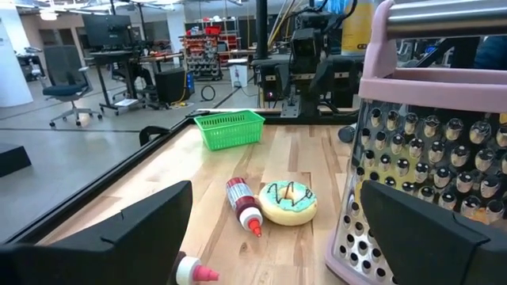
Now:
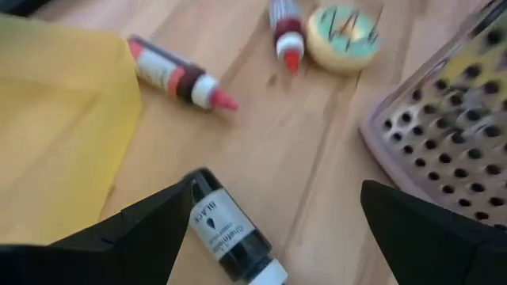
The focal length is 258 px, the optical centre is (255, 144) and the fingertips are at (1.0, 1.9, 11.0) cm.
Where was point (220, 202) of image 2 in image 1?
out of view
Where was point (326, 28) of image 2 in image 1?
[274, 197]
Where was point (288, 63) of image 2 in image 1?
[253, 230]
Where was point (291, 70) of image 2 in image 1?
[256, 235]
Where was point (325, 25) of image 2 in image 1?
[272, 195]
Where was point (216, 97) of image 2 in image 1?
[199, 273]
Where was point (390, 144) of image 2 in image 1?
[353, 266]
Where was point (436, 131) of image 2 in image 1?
[372, 241]
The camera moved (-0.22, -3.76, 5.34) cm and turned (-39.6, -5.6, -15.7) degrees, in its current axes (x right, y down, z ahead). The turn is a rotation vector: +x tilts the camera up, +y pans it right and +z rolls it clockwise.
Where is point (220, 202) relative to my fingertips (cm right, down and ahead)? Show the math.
In image 1: out of view, so can't triangulate
Depth by eye ≈ 17.4 cm
Right of the camera = (x - centre x) × depth / focal length = (220 - 255) × 17.4 / 258 = -2.4 cm
Down from the camera = (y - centre y) × depth / focal length = (202 - 144) × 17.4 / 258 = 3.9 cm
Offset = (right, down, depth) - fingertips = (-2.4, 3.9, 17.4) - (1.0, 1.9, 11.0) = (-3.4, 2.0, 6.4) cm
Is that point where the fingertips would close? no
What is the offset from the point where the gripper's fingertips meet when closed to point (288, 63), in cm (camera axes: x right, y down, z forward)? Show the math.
In image 1: (253, 230)
Lens distortion: small
With the camera's turn undone = (253, 230) rotated by (39.6, 5.6, 15.7) degrees = (281, 46)
Shift in y = 46 - 63 = -17 px
Pixels from centre = 46 - 144 = -98 px
Depth = (focal length × move down - pixels from centre × move ahead) / shift = (258 × (-3.76) - (-98) × 5.34) / (-17) = (-970.08 - (-523.32)) / (-17) = -446.76 / (-17) = 26.3 cm
Right of the camera = (x - centre x) × depth / focal length = (288 - 255) × 26.3 / 258 = 3.4 cm
Down from the camera = (y - centre y) × depth / focal length = (63 - 144) × 26.3 / 258 = -8.3 cm
Offset = (right, down, depth) - fingertips = (3.4, -8.3, 26.3) - (1.0, 1.9, 11.0) = (2.4, -10.2, 15.3) cm
Is that point where the fingertips would close? no
